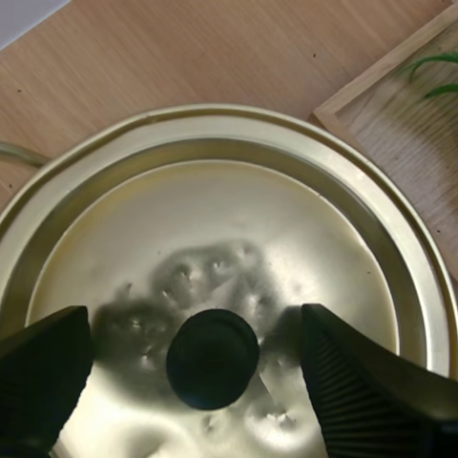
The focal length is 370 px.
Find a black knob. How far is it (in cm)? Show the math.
Pixel: (212, 357)
Endpoints: (188, 404), (235, 314)
Size in the image = √((235 - 188)² + (404 - 314)²) = 102 px
Real size ≈ 3.0 cm
Depth = focal length · real size / size in the image = 370 · 3.0 / 102 = 10.9 cm
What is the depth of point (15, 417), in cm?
7.8
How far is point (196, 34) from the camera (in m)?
0.219
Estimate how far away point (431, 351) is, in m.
0.128
